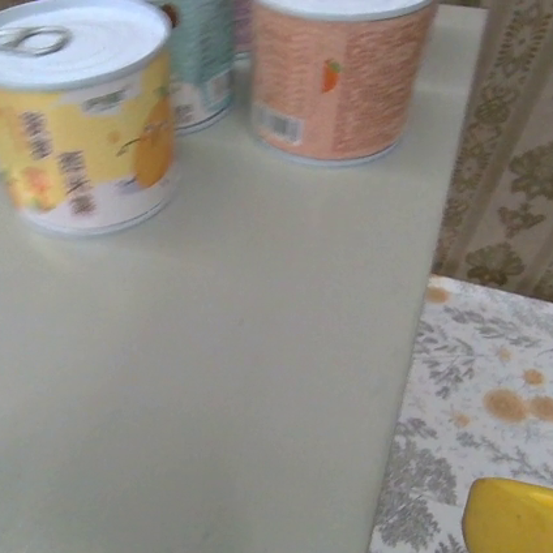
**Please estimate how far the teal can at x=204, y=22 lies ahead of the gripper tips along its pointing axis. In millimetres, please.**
178 millimetres

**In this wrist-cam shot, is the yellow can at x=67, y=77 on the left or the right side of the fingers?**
left

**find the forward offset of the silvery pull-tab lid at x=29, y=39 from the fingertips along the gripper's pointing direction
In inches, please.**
5.5 inches

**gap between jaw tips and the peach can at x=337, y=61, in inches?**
6.7 inches

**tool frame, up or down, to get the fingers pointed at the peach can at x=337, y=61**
up

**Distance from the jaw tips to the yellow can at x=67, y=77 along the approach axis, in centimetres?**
10.7 centimetres

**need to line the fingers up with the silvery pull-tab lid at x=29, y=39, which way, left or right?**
left

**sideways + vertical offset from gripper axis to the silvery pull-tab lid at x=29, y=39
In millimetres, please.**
left 64 millimetres, up 84 millimetres

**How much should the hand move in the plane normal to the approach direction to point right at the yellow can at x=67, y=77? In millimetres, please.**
left 44 millimetres, up 71 millimetres

